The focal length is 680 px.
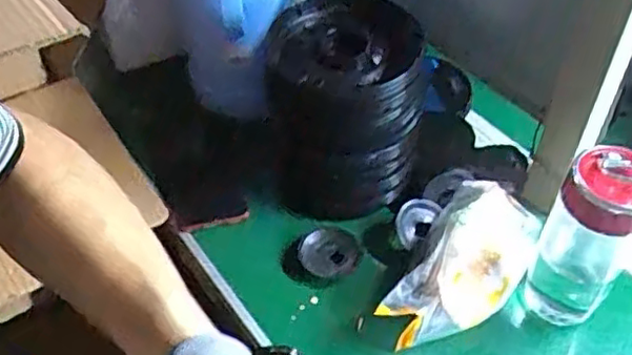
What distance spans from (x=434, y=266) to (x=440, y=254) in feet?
0.04

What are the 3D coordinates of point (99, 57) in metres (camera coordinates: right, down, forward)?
(-0.273, -0.152, 0.852)

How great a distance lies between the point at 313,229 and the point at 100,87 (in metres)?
0.38

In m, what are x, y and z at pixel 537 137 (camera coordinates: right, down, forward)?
(0.238, -0.043, 0.736)

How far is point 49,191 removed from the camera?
380 millimetres

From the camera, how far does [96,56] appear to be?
85.3cm

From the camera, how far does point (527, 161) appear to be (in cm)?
73.7

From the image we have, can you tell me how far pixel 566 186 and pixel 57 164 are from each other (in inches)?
15.27

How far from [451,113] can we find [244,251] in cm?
28.2

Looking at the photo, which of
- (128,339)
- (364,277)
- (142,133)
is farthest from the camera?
(142,133)

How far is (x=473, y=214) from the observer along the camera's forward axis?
635 mm

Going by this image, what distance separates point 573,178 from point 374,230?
21.4 centimetres

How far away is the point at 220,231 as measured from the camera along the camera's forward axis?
2.323 ft

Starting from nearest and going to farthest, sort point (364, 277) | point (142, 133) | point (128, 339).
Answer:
point (128, 339) → point (364, 277) → point (142, 133)

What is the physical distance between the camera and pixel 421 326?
1.875ft

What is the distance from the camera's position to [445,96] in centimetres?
81.1

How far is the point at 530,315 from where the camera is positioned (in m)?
0.64

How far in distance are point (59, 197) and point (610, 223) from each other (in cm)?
39.7

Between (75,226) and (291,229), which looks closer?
(75,226)

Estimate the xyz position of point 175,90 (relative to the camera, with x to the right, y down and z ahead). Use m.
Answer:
(-0.171, -0.105, 0.825)

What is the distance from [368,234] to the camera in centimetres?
68.6

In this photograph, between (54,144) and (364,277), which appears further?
(364,277)

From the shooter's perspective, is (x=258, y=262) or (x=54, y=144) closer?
(x=54, y=144)
